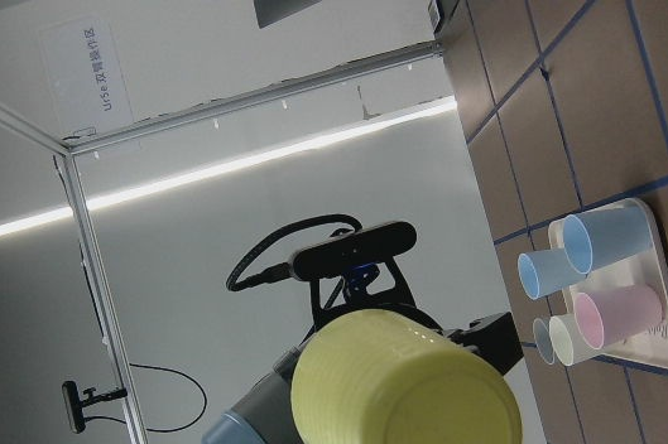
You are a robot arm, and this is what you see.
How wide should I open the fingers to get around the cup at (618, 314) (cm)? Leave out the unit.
6.1
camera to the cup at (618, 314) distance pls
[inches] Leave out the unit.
28.5
